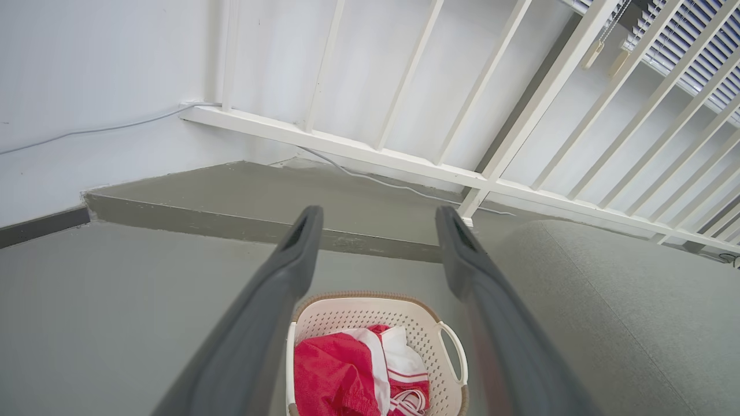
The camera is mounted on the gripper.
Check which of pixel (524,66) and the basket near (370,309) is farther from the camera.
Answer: Pixel (524,66), it's more distant.
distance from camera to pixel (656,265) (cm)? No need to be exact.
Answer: Somewhere near 56 centimeters.
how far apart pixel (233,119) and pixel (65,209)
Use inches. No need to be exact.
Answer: Somewhere around 15 inches.
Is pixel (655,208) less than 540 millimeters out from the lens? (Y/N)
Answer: N.
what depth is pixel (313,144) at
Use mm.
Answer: Roughly 724 millimeters from the viewpoint.
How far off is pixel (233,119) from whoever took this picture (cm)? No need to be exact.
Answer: Estimated at 65 centimeters.
